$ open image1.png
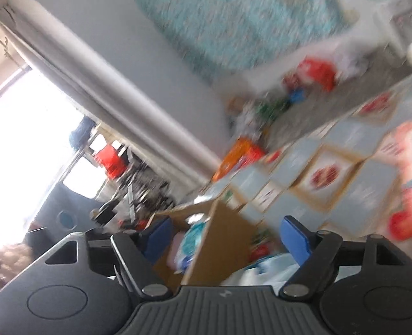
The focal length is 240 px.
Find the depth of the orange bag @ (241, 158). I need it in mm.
Around 1772 mm
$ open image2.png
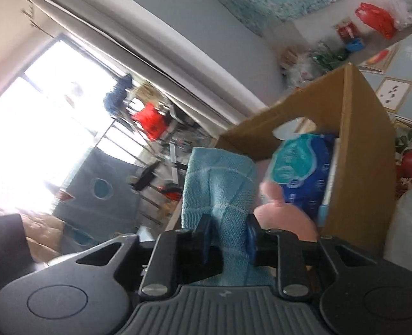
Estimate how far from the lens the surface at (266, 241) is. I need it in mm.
Around 92 mm
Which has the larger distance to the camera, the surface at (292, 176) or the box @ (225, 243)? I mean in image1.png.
The surface at (292, 176)
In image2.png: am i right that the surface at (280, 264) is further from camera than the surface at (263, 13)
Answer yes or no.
No
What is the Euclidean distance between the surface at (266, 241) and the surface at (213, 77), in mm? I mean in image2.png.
Around 1793 mm
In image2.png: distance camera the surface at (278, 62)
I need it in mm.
Around 1867 mm
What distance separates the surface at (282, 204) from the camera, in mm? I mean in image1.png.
Around 475 mm
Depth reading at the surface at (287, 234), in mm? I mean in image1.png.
Around 106 mm
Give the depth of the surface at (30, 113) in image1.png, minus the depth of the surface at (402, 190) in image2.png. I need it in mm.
2493 mm
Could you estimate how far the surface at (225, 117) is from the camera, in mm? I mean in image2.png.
Around 1894 mm
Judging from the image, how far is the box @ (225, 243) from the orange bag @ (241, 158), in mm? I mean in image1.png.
Around 1373 mm
